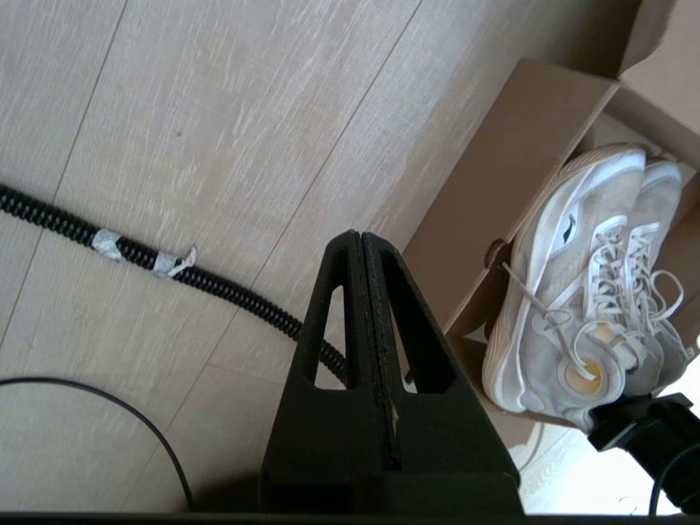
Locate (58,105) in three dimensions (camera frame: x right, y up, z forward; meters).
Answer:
(-0.239, 0.129, 0.373)

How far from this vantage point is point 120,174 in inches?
16.32

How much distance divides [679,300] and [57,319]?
2.219 feet

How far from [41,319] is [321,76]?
0.369 m

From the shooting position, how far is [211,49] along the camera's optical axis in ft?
1.258

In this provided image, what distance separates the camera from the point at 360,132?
0.453m

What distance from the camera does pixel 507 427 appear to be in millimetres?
753

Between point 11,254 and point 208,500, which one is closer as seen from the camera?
point 11,254

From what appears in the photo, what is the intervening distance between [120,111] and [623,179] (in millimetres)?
454

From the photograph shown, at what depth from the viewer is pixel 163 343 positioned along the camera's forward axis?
518mm

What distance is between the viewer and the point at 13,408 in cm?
51.1

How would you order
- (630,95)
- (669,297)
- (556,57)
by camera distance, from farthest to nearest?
(669,297), (556,57), (630,95)

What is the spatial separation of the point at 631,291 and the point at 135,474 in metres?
0.629

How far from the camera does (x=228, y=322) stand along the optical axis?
1.721 ft

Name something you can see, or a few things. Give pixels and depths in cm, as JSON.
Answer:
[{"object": "shoebox", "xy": [494, 183], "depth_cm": 43.1}]

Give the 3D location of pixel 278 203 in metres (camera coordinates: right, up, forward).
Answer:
(-0.072, 0.058, 0.468)

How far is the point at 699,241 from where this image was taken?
0.589 metres

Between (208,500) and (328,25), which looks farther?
(208,500)
